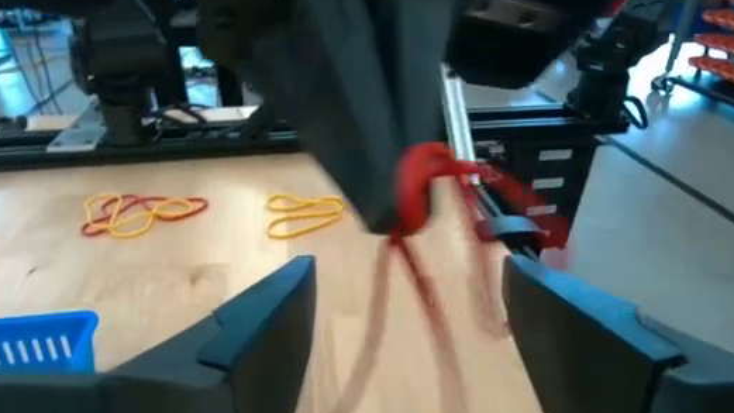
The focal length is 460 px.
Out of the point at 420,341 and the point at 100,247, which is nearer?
the point at 420,341

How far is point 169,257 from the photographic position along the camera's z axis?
373 mm

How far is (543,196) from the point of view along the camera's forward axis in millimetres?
630

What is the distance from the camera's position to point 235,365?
6.0cm

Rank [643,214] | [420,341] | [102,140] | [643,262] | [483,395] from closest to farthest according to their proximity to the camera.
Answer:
[483,395] → [420,341] → [102,140] → [643,262] → [643,214]

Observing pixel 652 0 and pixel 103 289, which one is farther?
pixel 652 0

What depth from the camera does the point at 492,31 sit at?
16.7cm

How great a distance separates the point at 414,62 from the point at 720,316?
70.31 inches

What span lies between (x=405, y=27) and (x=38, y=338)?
0.251 meters

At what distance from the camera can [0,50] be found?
390.0 centimetres

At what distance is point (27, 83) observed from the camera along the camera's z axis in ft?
11.049

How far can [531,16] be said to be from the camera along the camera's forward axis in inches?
6.06

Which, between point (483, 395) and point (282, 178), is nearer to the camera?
point (483, 395)

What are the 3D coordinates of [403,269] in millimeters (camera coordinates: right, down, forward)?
(29, 50, 363)

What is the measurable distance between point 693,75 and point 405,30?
4.178 m

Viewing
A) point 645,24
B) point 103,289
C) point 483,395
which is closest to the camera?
point 483,395

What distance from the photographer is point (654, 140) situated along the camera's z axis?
8.801 feet

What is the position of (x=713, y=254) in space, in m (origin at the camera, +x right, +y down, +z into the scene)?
(1.323, 0.183, 1.719)

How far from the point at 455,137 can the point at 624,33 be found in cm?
27.7

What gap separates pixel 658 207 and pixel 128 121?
85.85 inches

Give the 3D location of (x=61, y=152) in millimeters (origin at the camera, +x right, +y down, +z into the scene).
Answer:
(-336, -59, 499)

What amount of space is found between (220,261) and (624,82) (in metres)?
0.546

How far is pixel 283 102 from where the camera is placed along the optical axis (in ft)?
0.381
